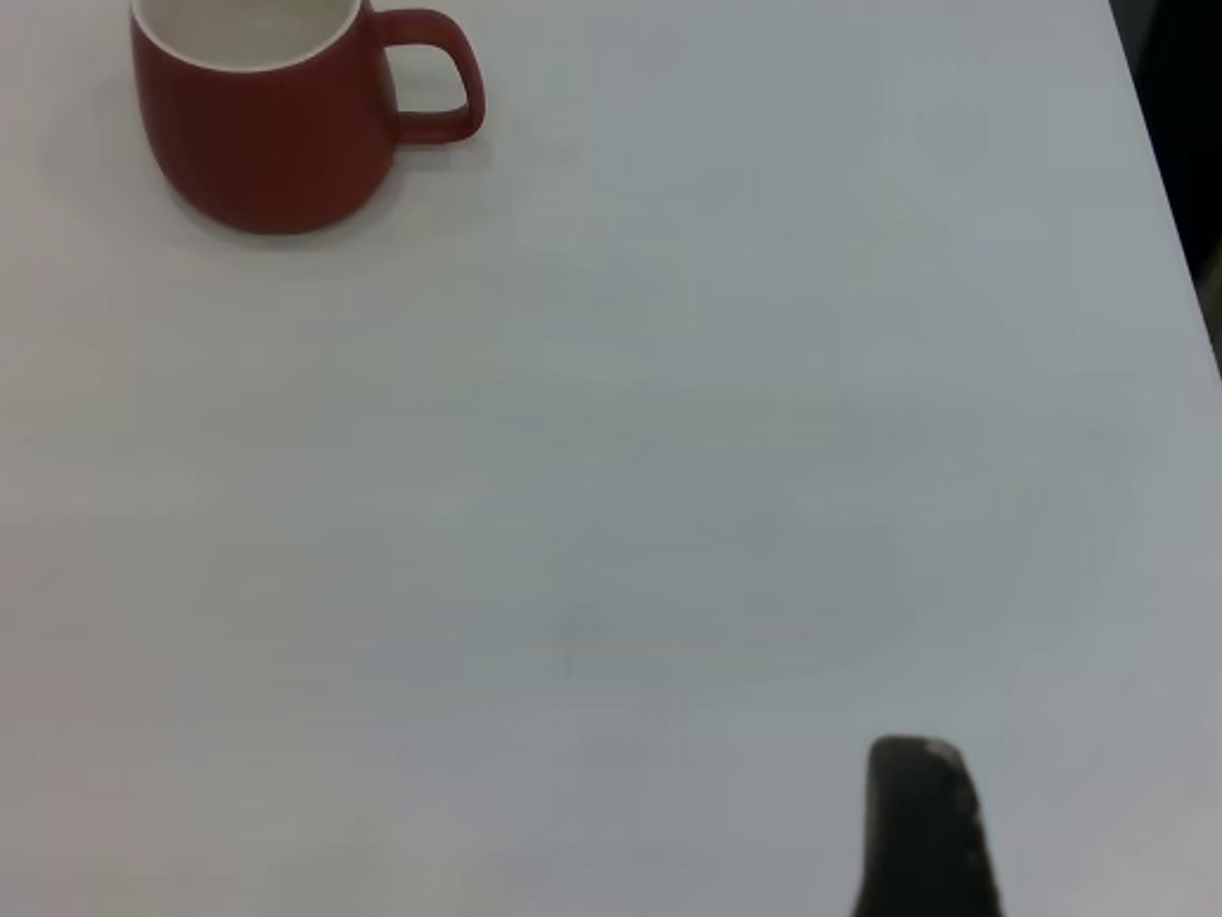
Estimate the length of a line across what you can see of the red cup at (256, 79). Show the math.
Real size ~ 9.9 cm
Endpoints: (152, 147), (371, 5)
Size in the image = sqrt((371 - 152)**2 + (147 - 5)**2) = 261 px
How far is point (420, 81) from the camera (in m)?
0.608
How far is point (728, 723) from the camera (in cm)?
47.9
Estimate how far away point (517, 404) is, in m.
0.533
